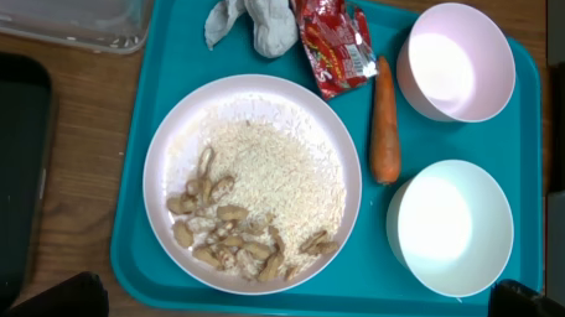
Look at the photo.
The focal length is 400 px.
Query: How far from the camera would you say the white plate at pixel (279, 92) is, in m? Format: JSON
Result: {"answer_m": 0.364}
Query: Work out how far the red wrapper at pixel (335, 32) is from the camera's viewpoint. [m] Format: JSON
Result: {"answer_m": 0.386}
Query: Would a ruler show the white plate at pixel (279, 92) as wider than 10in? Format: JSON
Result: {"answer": false}
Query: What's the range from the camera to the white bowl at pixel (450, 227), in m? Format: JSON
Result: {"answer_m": 0.396}
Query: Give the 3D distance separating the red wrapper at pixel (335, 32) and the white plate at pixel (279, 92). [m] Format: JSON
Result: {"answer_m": 0.083}
